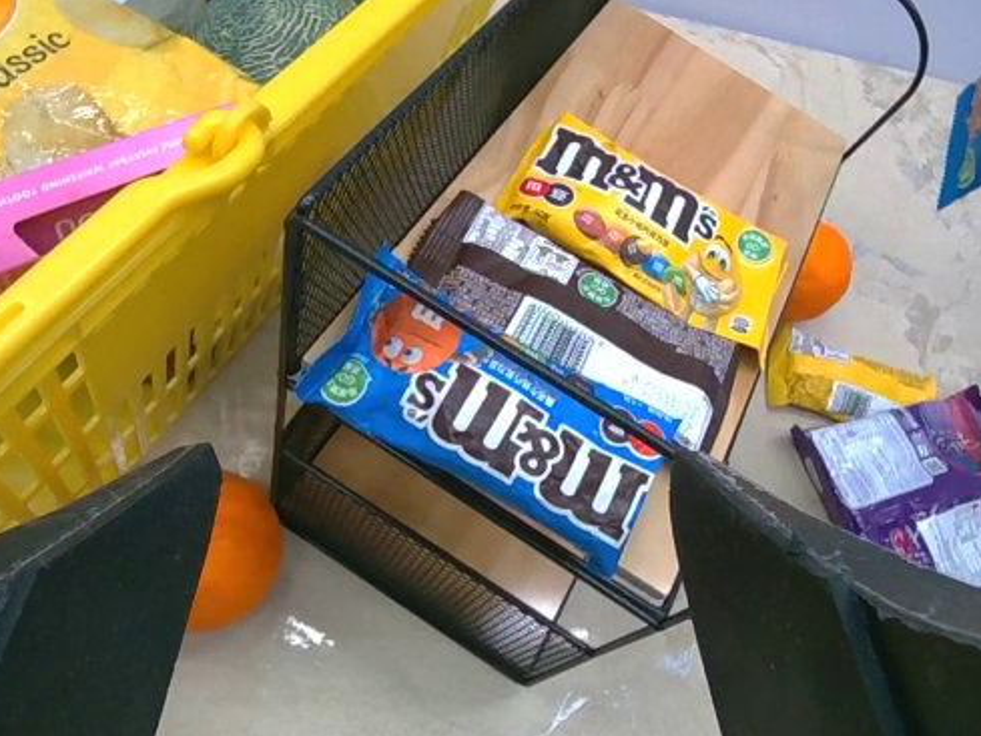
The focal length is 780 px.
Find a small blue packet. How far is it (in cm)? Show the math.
Position in the image: (420, 386)
Opposite edges: (341, 340), (638, 512)
Size in the image = √((638 - 341)² + (512 - 340)²) = 343 px
Real size ≈ 11.2 cm
Distance from the camera = focal length × real size / size in the image = 780 × 11.2 / 343 = 25.5 cm
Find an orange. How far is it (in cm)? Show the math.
Position in the image: (245, 546)
Opposite edges: (226, 626), (259, 488)
Size in the image = √((259 - 226)² + (626 - 488)²) = 142 px
Real size ≈ 6.2 cm
Distance from the camera = focal length × real size / size in the image = 780 × 6.2 / 142 = 34.1 cm
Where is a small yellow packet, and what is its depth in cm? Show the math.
Position in the image: (813, 376)
Opposite edges: (836, 419), (858, 358)
Size in the image = √((858 - 836)² + (419 - 358)²) = 65 px
Real size ≈ 4.6 cm
Distance from the camera = focal length × real size / size in the image = 780 × 4.6 / 65 = 55.2 cm
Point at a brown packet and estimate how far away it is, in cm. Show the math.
Position in the image: (522, 285)
Opposite edges: (426, 233), (725, 404)
Size in the image = √((725 - 426)² + (404 - 233)²) = 344 px
Real size ≈ 13.2 cm
Distance from the camera = focal length × real size / size in the image = 780 × 13.2 / 344 = 29.9 cm
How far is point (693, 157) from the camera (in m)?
0.38
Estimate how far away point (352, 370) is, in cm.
25.6
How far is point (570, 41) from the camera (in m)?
0.39
